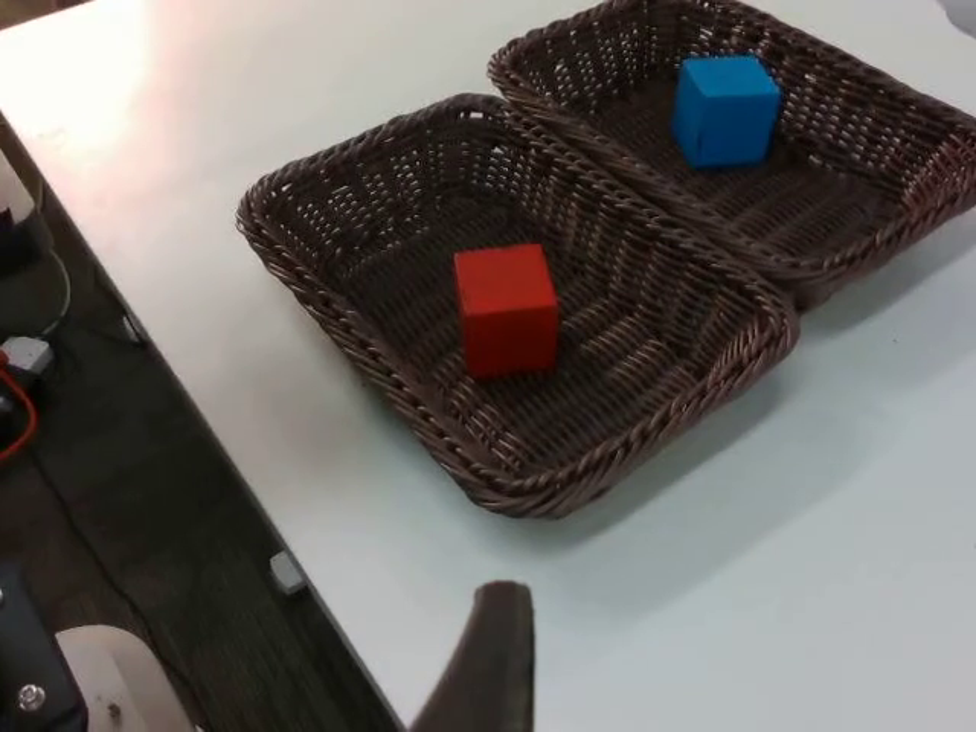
Approaching the blue cube seen at [726, 105] to sweep it apart from the red cube seen at [507, 296]: come at it from the left or right, in camera terms? left
At the same range, which of the dark brown woven wicker basket seen at [673, 327] or the blue cube seen at [726, 105] would return fewer points to a depth camera? the blue cube
At the same distance, could all of the blue cube seen at [726, 105] be captured in a frame sized to just contain the dark brown woven wicker basket seen at [673, 327]? yes
